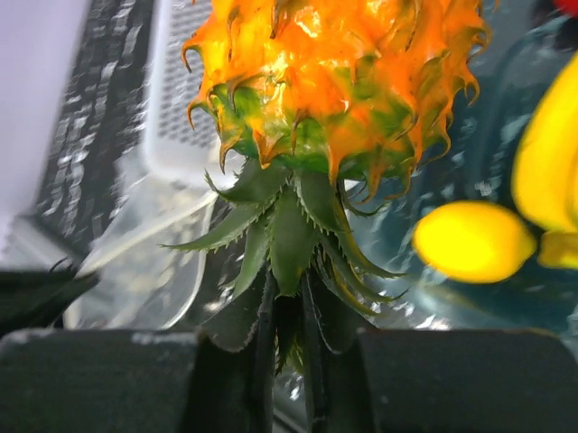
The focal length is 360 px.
What depth does the camera see the surface at (399, 147) at, in millimeters? About 108mm
I'd like to know the distance between the yellow lemon at (474, 241) and the surface at (402, 262). Measure in millimeters. About 94mm
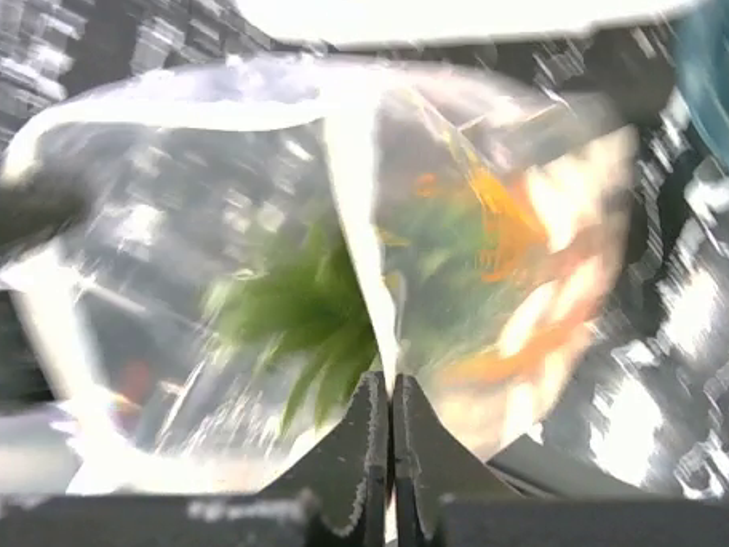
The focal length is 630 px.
What depth does the camera see the surface at (175, 0) at, in millimeters? About 543mm
I'd like to know the distance between the surface at (440, 63) and the surface at (357, 437). Measure in millimeters. About 384mm
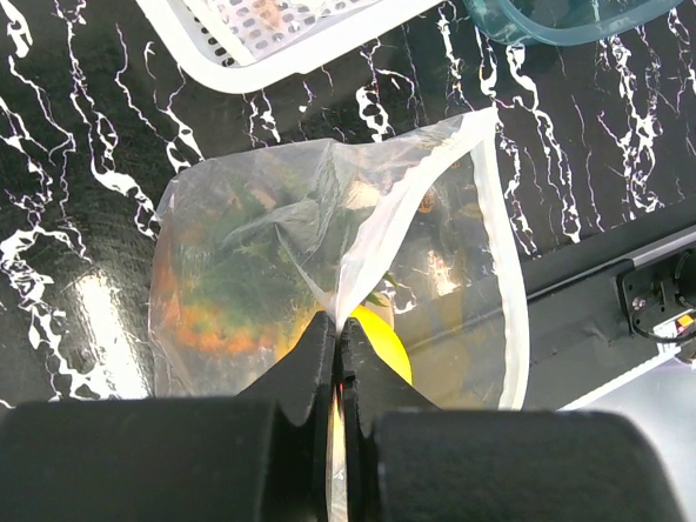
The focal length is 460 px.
What depth does the camera see the surface at (416, 349) at, in millimeters? About 297mm
I'd like to know the distance between the surface at (416, 349) and the surface at (261, 107). Measure in millimeters. About 231mm
